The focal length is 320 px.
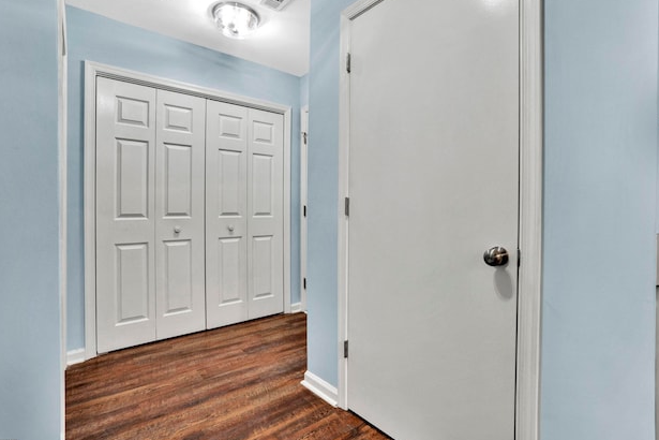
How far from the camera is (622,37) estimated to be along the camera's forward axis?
0.86 meters

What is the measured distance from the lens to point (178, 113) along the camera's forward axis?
8.71 feet

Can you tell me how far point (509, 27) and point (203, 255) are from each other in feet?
8.49

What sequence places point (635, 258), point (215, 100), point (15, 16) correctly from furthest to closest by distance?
point (215, 100)
point (15, 16)
point (635, 258)

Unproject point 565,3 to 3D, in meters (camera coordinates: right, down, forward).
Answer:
(0.69, -0.64, 0.95)

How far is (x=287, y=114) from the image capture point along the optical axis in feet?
10.7

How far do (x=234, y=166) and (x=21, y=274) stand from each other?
2.01 meters

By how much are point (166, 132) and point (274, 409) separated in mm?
2177

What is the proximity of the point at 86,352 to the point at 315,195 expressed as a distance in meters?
1.99

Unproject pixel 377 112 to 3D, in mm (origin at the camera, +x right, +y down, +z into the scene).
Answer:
(227, -506, 1523)

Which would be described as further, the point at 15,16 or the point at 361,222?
the point at 361,222

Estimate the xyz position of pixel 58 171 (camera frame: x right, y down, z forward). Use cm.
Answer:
(-95, -17, 114)

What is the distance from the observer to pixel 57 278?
3.70 feet

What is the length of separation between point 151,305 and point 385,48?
246 cm

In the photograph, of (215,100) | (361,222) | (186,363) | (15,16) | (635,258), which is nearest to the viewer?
(635,258)

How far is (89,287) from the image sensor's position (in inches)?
90.2

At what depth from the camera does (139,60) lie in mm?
2482

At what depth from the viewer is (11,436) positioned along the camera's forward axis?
1.02 m

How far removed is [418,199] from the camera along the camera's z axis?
1346mm

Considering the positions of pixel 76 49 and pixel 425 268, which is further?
pixel 76 49

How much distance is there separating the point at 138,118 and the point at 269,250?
1556mm

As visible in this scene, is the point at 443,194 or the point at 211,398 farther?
the point at 211,398

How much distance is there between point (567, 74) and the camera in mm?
956
